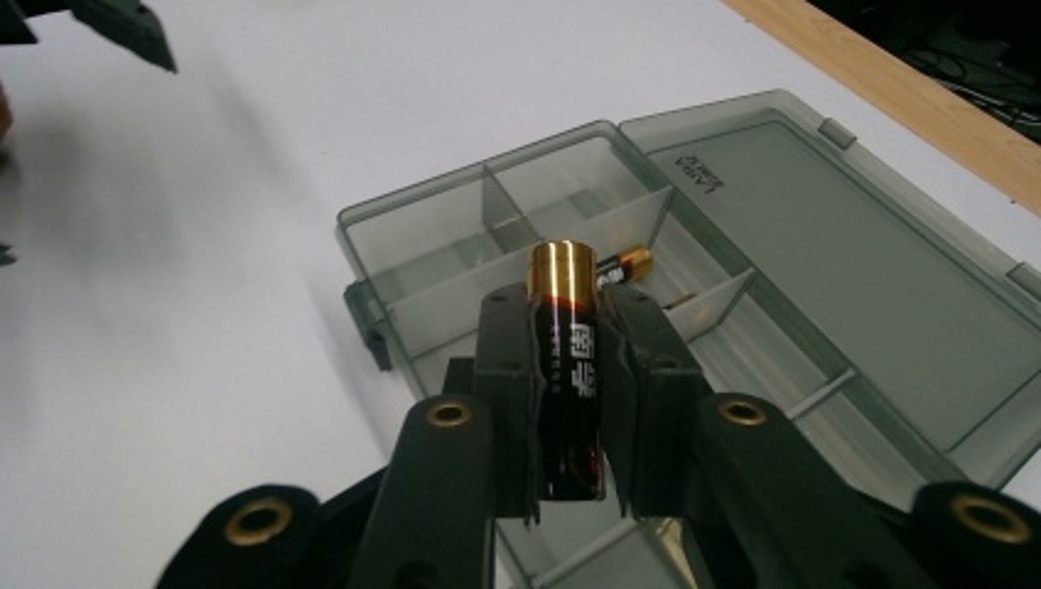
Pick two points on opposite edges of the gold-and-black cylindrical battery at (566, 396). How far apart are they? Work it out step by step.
Actual size ≈ 4.6 cm
Edge pixels: (560, 241), (570, 498)
Size in pixels = sqrt((570 - 560)^2 + (498 - 241)^2) = 257 px
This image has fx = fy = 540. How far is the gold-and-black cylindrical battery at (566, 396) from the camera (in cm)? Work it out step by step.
Distance from the camera = focal length * actual size / size in pixels = 540 * 4.6 / 257 = 9.7 cm
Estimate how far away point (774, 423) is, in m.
0.066
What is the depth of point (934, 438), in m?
0.210
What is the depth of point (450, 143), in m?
0.291
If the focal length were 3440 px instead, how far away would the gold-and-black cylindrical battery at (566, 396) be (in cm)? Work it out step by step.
Distance from the camera = focal length * actual size / size in pixels = 3440 * 4.6 / 257 = 61.6 cm
